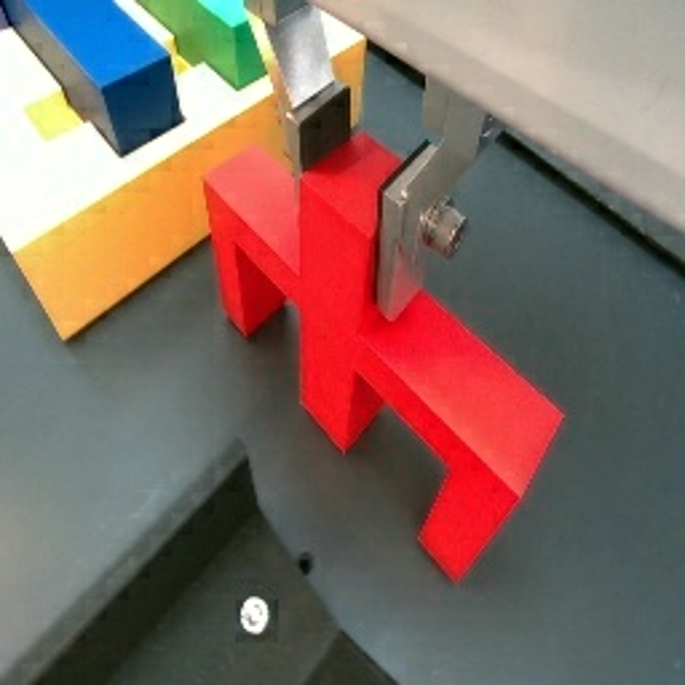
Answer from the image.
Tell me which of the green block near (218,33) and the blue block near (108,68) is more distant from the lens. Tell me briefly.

The green block is the more distant one.

